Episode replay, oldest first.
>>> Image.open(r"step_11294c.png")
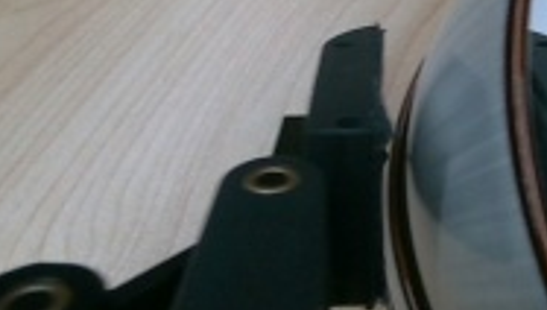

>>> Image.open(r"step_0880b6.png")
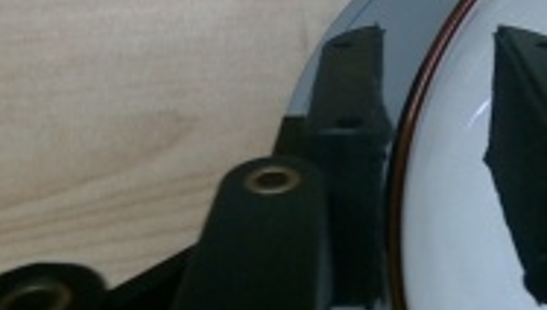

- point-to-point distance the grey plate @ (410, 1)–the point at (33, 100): 9.3 cm
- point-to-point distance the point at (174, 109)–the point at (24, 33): 4.0 cm
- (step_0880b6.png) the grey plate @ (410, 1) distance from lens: 15.3 cm
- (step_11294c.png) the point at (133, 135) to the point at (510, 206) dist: 17.2 cm
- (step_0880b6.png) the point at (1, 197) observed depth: 16.1 cm
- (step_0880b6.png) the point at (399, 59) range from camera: 15.3 cm
